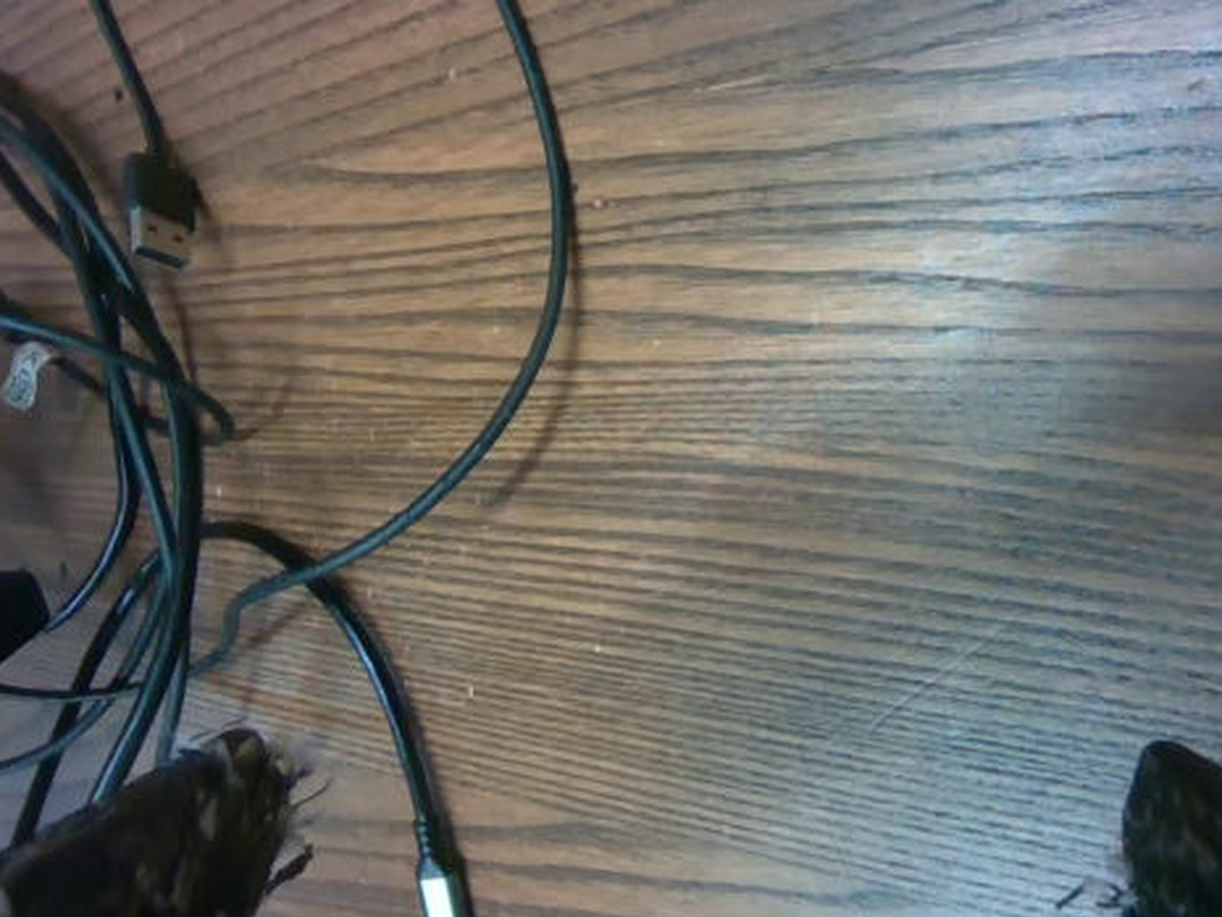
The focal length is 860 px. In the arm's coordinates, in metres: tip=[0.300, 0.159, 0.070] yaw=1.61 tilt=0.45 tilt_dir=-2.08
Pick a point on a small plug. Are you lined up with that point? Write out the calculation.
Small plug: pixel (161, 193)
Going straight down, the gripper lands at: (877, 573)
Error right in the image ≈ -0.184 m
Error up in the image ≈ 0.079 m
Image right, in the arm's axes = (cos(yaw), sin(yaw)) = (cos(1.61), sin(1.61)) = (-0.039, 0.999)
Image up, in the arm's axes = (-sin(yaw), cos(yaw)) = (-0.999, -0.039)
Move = error right · image right + error up · image up = -0.184 · (-0.039, 0.999) + 0.079 · (-0.999, -0.039) = (-0.072, -0.187) m
Target = tip + move = (0.300, 0.159) + (-0.072, -0.187) = (0.228, -0.028) m
Length of the move = √((-0.072)² + (-0.187)²) = 0.200 m
Lined up (within 0.02 m)? 0.200 ≥ 0.02, so no
